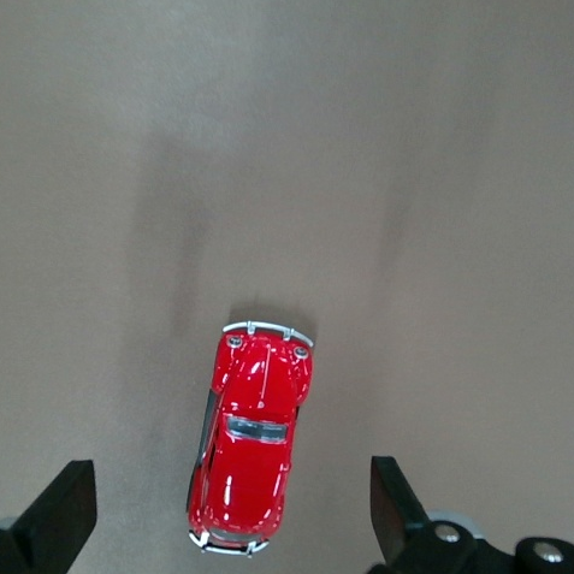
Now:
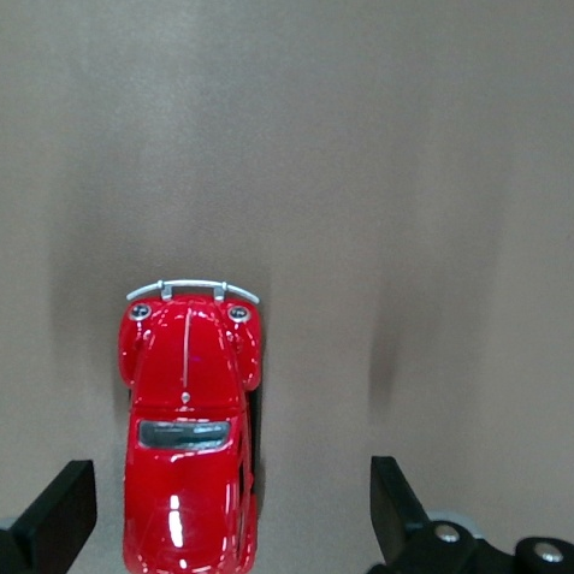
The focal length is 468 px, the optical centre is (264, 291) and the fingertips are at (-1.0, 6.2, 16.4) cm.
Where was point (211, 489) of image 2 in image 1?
[269, 470]
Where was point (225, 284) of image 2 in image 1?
[293, 330]
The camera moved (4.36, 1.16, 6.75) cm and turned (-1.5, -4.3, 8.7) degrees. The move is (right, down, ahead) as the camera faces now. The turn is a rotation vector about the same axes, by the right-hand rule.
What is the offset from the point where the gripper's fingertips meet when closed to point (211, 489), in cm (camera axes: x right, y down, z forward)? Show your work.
In image 1: (269, 470)
Lens distortion: small
Without the rotation = (269, 470) rotated by (1.5, 4.3, -8.7) degrees = (330, 452)
Disparity in x = 330 − 211 = 119 px
Pixels from centre = 330 − 264 = 66 px
Depth = (focal length × move right − pixels from centre × move ahead) / disparity = (468 × 4.36 − 66 × 6.75) / 119 = (2040.48 − 445.5) / 119 = 1594.98 / 119 = 13.4 cm
Right of the camera = (x − centre x) × depth / focal length = (211 − 264) × 13.4 / 468 = -1.5 cm
Down from the camera = (y − centre y) × depth / focal length = (489 − 291) × 13.4 / 468 = 5.7 cm
Offset = (right, down, depth) − fingertips = (-1.5, 5.7, 13.4) − (-1.0, 6.2, 16.4) = (-0.5, -0.5, -3.0) cm
Is that point where the fingertips would close? maybe
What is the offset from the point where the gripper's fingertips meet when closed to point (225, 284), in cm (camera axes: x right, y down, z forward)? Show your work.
In image 1: (293, 330)
Lens distortion: small
Without the rotation = (293, 330) rotated by (1.5, 4.3, -8.7) degrees = (333, 310)
Disparity in x = 333 − 225 = 108 px
Pixels from centre = 333 − 264 = 69 px
Depth = (focal length × move right − pixels from centre × move ahead) / disparity = (468 × 4.36 − 69 × 6.75) / 108 = (2040.48 − 465.75) / 108 = 1574.73 / 108 = 14.6 cm
Right of the camera = (x − centre x) × depth / focal length = (225 − 264) × 14.6 / 468 = -1.2 cm
Down from the camera = (y − centre y) × depth / focal length = (284 − 291) × 14.6 / 468 = -0.2 cm
Offset = (right, down, depth) − fingertips = (-1.2, -0.2, 14.6) − (-1.0, 6.2, 16.4) = (-0.2, -6.4, -1.8) cm
Is that point where the fingertips would close? no
